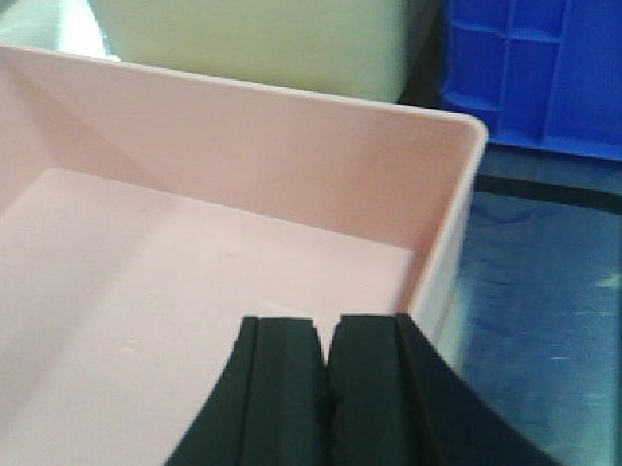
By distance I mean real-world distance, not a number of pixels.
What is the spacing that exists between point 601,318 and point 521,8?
0.174 m

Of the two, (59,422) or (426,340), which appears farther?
(59,422)

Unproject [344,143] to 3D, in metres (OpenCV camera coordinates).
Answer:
(0.018, -0.048, 0.350)

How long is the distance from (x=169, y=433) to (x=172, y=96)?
181mm

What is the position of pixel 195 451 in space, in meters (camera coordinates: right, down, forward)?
(-0.013, 0.025, 0.080)

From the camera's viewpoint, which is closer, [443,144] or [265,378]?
[265,378]

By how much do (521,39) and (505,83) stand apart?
3.4cm

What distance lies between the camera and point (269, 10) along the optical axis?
39.3 centimetres

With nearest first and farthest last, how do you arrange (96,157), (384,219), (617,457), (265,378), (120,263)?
(265,378) → (617,457) → (384,219) → (120,263) → (96,157)

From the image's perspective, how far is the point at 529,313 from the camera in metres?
0.358

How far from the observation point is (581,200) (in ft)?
1.332

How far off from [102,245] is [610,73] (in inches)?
12.56

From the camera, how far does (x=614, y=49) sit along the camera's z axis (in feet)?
1.181

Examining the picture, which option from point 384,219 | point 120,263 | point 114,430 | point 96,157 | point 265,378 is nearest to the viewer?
point 265,378

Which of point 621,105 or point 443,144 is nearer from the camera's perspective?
point 443,144

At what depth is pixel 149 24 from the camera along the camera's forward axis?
0.437 metres

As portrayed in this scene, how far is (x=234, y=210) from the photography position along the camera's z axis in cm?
42.5

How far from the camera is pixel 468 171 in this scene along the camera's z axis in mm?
291

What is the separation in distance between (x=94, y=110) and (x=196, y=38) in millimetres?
81

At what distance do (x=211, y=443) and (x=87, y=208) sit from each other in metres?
0.388

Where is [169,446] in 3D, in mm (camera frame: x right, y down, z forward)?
(-67, 102, 330)

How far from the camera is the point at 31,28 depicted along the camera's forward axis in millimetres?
635

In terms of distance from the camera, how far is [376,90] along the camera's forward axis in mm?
437
